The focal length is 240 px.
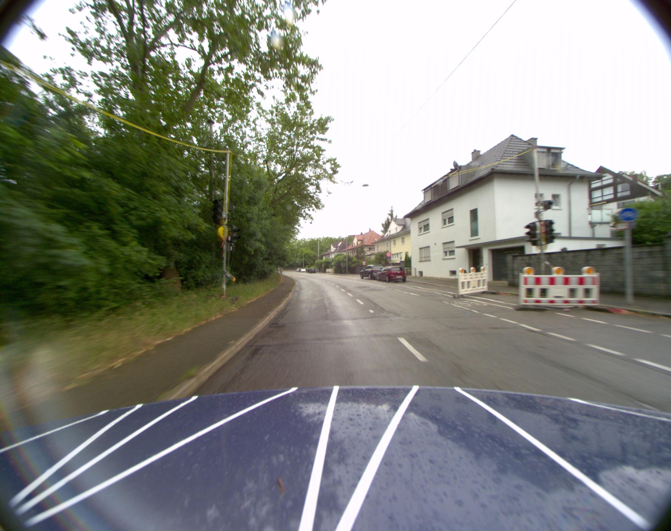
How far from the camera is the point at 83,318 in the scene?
15.8 feet

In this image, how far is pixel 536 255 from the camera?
1145 centimetres

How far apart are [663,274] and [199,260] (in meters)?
15.9

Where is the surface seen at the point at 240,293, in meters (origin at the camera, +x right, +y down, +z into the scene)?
(-4.12, 1.10, 10.05)

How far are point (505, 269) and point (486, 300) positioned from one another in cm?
715

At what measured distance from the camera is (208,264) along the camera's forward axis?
35.7 ft

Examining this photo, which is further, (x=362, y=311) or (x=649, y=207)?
(x=649, y=207)

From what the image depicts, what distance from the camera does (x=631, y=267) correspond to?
7.95 m

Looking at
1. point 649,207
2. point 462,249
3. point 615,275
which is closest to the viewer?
point 615,275

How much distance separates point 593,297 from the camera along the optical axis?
8780 mm

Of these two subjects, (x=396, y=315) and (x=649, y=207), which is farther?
(x=649, y=207)

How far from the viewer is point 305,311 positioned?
9.04 metres

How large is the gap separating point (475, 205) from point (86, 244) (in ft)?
69.7

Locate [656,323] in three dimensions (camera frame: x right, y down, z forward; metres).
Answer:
(7.83, 1.36, 5.78)

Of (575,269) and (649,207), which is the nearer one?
(575,269)

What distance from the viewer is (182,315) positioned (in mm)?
6744

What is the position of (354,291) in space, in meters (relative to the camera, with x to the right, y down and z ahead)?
(1.18, 1.54, 15.50)

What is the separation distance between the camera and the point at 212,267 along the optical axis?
12.2 metres

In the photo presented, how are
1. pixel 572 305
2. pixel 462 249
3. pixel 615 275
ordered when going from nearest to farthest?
pixel 572 305, pixel 615 275, pixel 462 249

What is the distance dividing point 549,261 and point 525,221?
772 centimetres

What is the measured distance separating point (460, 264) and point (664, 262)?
12.9 m

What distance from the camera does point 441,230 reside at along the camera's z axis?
2269 centimetres

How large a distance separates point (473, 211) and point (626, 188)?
50.4m
